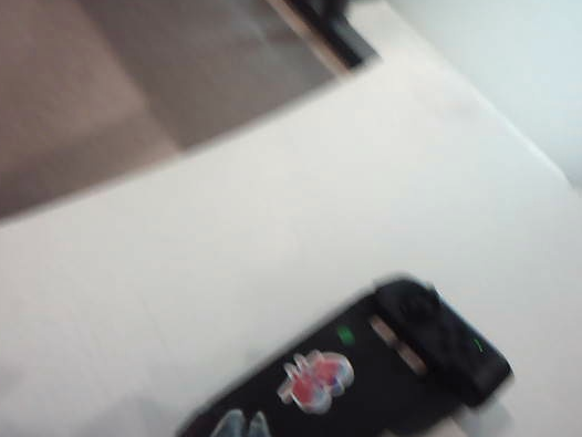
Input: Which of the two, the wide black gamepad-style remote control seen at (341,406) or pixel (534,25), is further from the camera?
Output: pixel (534,25)
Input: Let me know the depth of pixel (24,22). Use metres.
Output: approximately 1.443 metres
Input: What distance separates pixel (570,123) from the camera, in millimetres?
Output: approximately 1130 millimetres
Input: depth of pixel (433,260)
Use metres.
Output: approximately 0.429 metres
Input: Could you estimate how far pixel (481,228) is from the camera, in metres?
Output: approximately 0.464 metres
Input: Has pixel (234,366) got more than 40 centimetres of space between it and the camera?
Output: no
